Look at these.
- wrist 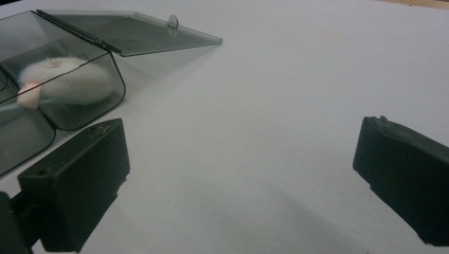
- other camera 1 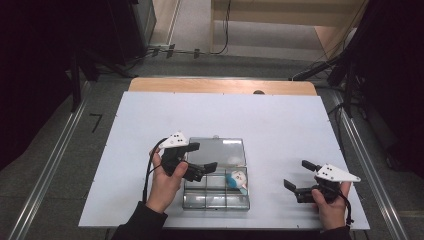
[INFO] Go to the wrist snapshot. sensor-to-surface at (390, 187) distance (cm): 7.2
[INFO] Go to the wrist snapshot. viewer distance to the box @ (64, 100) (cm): 15.9
